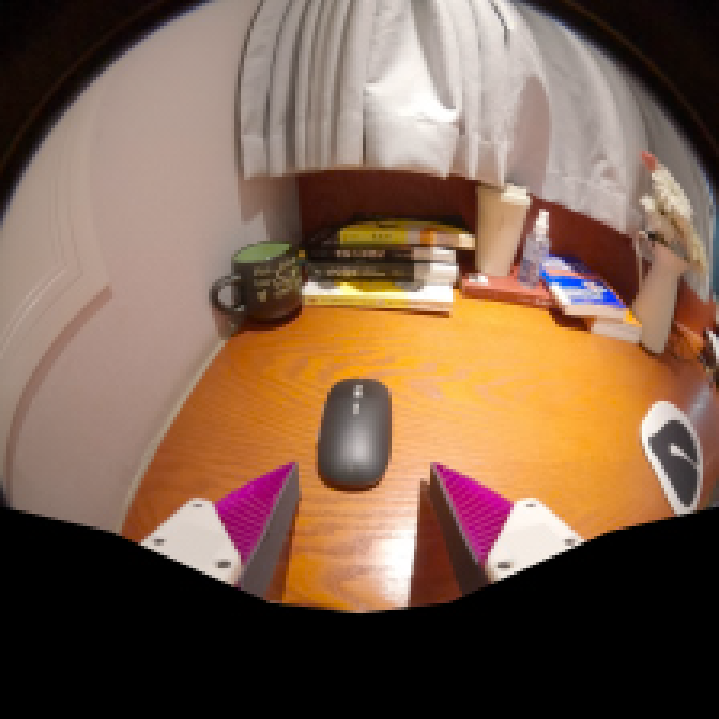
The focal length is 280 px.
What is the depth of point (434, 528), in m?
0.173
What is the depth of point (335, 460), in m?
0.198
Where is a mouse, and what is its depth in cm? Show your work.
Location: (354, 431)
Edges: (322, 433), (389, 433)
Span in pixels = 389 - 322 = 67 px
True span ≈ 5.3 cm
Distance from the camera = focal length * true span / span in pixels = 280 * 5.3 / 67 = 22.1 cm
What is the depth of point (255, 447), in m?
0.231
